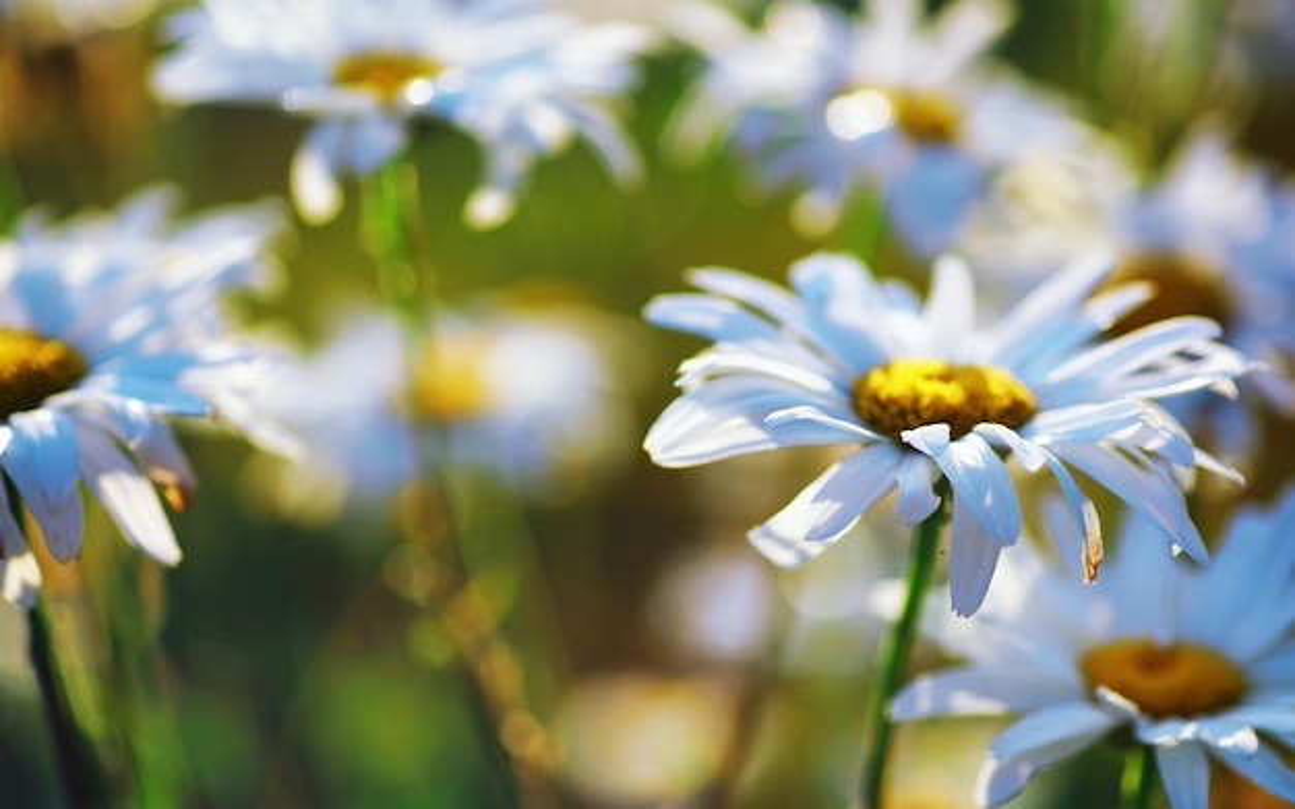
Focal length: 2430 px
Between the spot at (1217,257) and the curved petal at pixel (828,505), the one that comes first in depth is the curved petal at pixel (828,505).
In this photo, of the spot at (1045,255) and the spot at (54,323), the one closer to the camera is the spot at (54,323).
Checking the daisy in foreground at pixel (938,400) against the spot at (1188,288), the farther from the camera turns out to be the spot at (1188,288).
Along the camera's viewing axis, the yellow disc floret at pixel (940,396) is 272mm out.
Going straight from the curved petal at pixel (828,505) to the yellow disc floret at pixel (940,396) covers 24mm.
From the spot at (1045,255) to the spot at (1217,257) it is 27mm.
